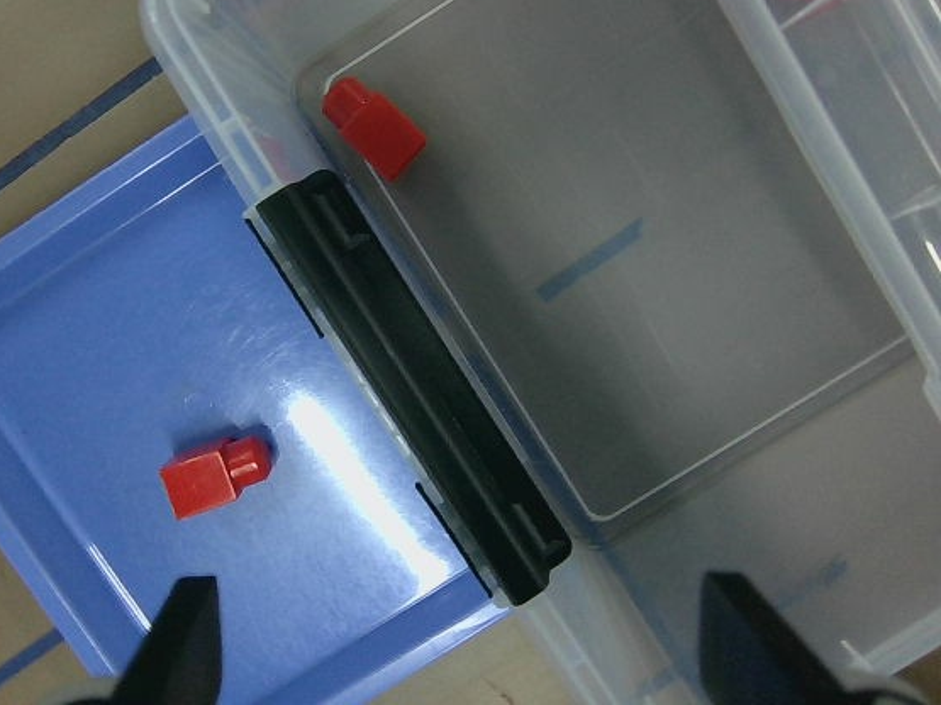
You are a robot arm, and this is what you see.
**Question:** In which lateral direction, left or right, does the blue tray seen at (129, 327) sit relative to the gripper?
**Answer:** left

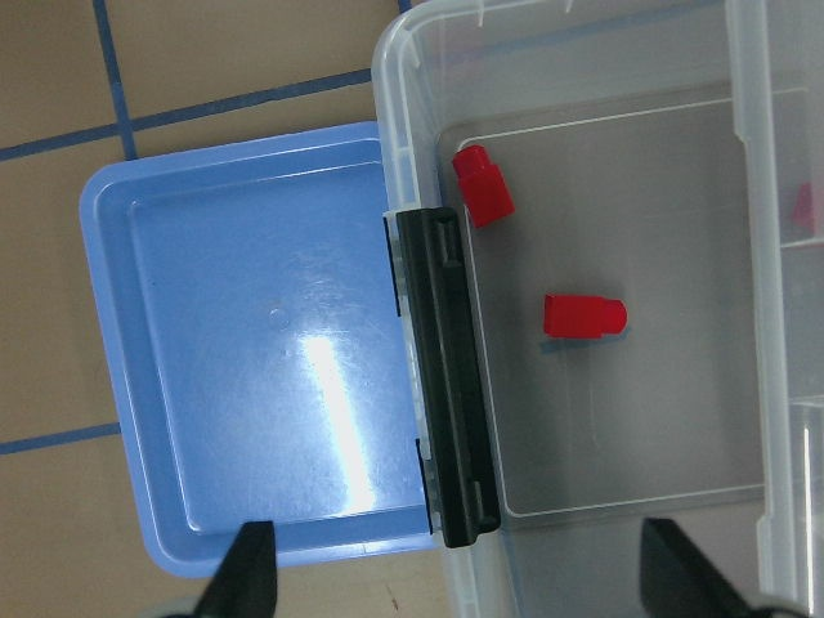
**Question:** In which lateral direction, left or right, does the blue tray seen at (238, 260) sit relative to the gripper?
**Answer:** left

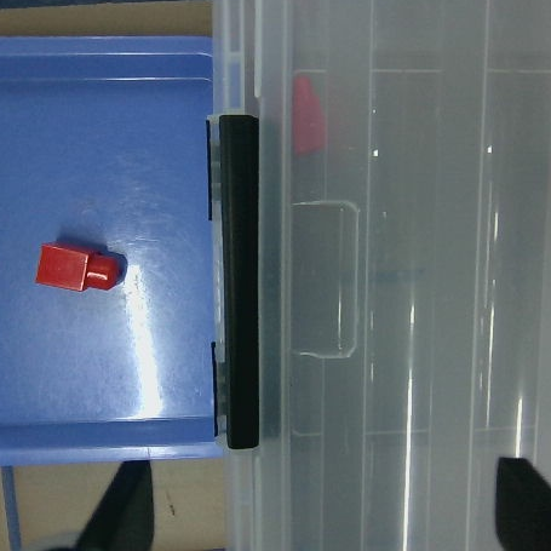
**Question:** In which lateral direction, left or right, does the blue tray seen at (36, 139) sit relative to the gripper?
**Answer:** left

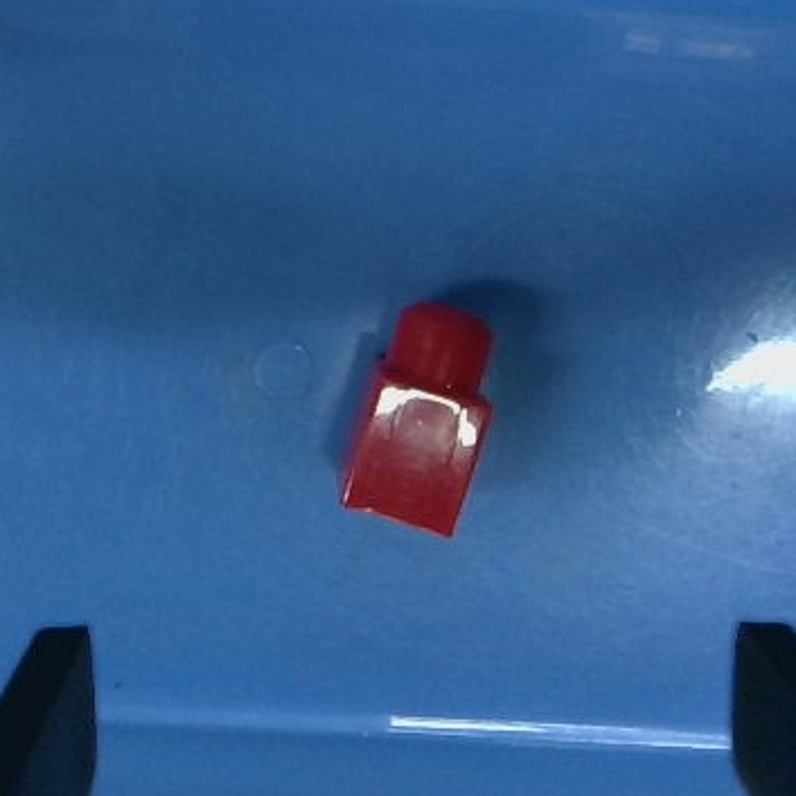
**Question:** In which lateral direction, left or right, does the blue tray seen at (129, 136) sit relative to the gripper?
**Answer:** left

